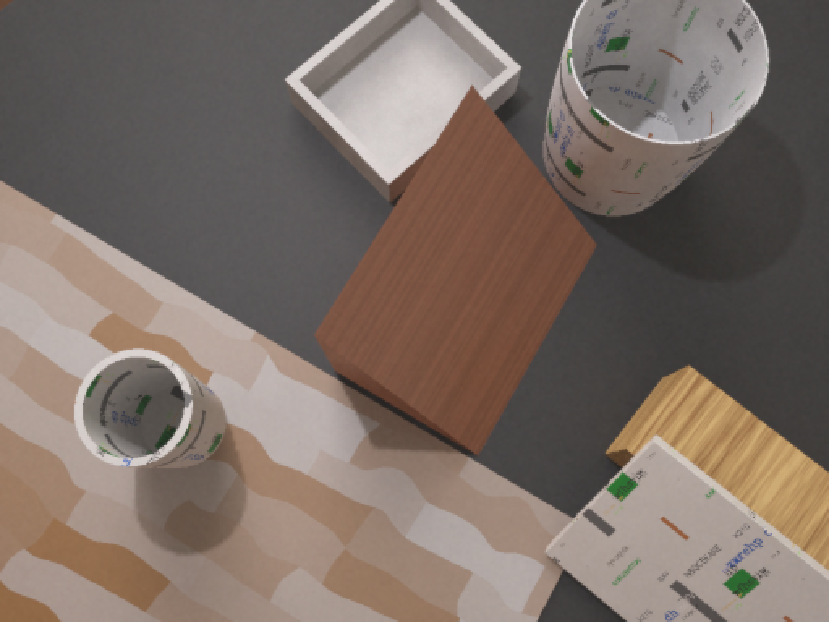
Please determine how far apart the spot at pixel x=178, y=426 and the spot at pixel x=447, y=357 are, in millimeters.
152
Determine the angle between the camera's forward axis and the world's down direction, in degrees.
13
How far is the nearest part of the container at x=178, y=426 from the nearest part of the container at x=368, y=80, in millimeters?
147
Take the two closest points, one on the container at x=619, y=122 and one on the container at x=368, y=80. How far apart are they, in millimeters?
25
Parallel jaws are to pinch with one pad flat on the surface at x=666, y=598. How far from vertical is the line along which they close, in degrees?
38
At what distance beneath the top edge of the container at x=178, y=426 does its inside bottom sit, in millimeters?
76
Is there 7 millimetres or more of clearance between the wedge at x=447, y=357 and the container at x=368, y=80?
Yes
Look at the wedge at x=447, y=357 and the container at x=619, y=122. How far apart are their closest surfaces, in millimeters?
12
